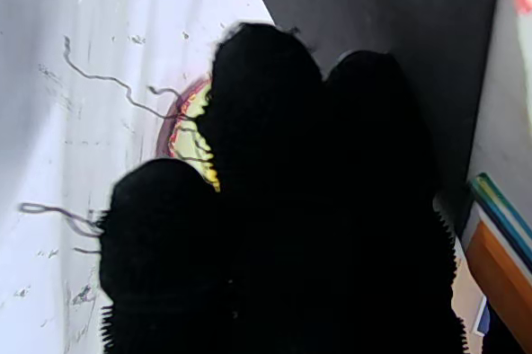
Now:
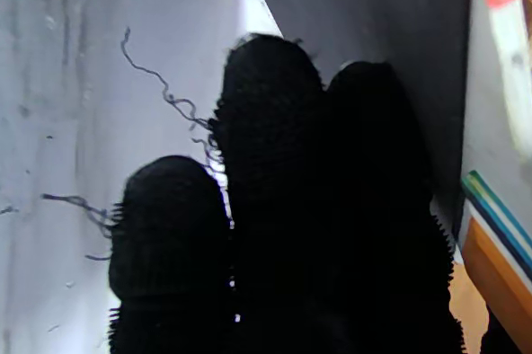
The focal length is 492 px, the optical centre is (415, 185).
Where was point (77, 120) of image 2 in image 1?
out of view
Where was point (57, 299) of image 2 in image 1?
out of view
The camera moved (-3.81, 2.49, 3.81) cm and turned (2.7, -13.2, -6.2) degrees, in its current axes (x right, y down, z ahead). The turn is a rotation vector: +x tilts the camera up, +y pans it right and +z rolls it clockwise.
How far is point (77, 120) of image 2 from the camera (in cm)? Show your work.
Match in image 1: out of view, so can't triangulate
Depth ≈ 15.9 cm
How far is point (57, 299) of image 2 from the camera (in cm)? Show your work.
Match in image 1: out of view, so can't triangulate
Depth ≈ 18.0 cm
